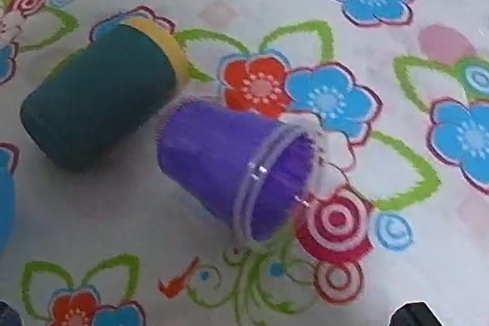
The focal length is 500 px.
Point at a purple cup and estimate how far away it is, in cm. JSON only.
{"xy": [246, 164], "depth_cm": 24.7}
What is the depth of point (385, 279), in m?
0.274
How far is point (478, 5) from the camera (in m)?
0.408
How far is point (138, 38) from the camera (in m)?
0.327
